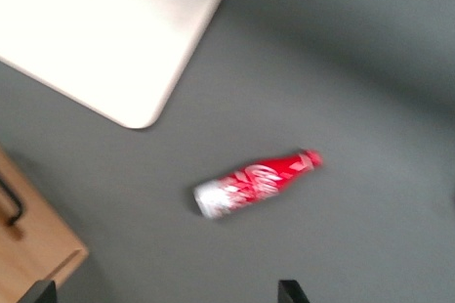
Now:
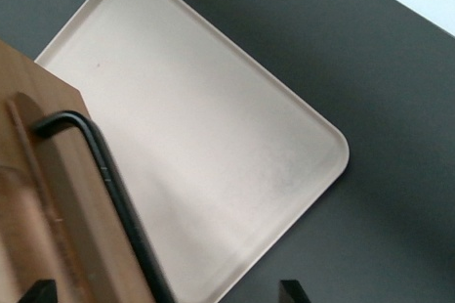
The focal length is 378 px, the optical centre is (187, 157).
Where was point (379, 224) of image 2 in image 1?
[252, 31]
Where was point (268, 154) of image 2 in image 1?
[165, 2]
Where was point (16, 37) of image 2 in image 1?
out of view
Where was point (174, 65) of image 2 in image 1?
out of view
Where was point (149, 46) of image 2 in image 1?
out of view
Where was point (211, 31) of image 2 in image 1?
out of view
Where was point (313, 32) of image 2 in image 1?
out of view
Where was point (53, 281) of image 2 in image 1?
on the gripper
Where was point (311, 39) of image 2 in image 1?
out of view
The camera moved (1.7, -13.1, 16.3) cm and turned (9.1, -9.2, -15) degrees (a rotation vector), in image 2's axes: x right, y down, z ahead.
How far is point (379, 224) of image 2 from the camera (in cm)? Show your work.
Same point in image 1: (252, 31)
Lens distortion: small
Corrected for the turn = (252, 31) rotated by (-9.1, 9.2, 15) degrees = (336, 119)
Parallax in y = 119 - 224 = -105 px
Pixels from centre = 119 - 157 = -38 px
Depth = (focal length · move down - pixels from centre · move ahead) / parallax = (378 · (-13.1) - (-38) · 16.3) / (-105) = (-4951.8 - (-619.4)) / (-105) = -4332.4 / (-105) = 41.3 cm
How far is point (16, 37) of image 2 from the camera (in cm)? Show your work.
Same point in image 1: out of view, so can't triangulate
Estimated depth ≈ 52.8 cm
